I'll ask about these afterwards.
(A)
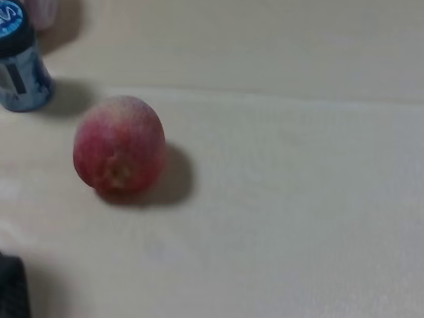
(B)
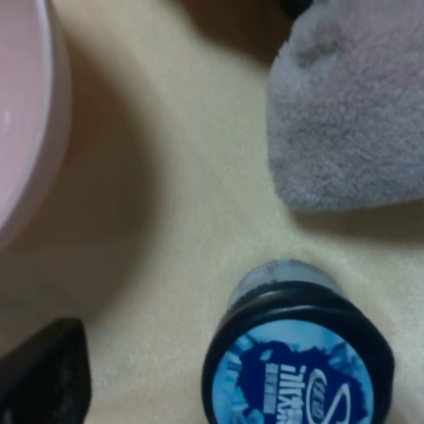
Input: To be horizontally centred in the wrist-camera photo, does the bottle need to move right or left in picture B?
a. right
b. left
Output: b
